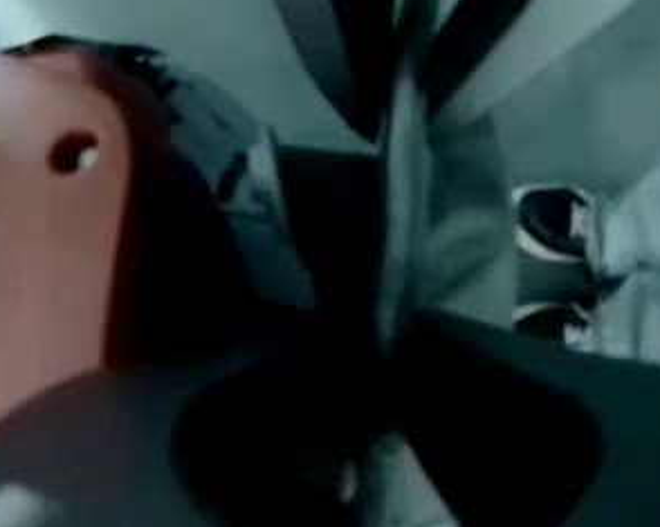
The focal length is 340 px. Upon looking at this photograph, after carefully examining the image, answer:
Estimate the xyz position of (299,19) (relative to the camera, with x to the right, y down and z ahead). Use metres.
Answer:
(-0.011, -0.069, 0.080)

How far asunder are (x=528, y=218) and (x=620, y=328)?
0.219 metres

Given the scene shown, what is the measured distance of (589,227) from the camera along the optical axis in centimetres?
45.7

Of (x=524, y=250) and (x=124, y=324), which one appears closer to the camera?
(x=124, y=324)

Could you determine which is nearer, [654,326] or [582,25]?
[582,25]

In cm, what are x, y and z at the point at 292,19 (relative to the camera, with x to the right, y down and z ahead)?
(-1.3, -7.0, 8.1)

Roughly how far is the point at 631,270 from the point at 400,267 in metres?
0.533

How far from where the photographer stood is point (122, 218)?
0.073 meters

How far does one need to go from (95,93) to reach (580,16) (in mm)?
132

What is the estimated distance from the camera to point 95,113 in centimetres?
7.6

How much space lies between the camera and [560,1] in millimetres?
52

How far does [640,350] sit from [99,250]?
1.942ft

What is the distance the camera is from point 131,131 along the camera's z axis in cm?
7.7

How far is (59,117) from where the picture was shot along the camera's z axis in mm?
76

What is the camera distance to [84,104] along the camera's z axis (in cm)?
7.6

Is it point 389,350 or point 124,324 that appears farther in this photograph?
point 389,350

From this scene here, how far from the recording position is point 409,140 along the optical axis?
0.321 ft
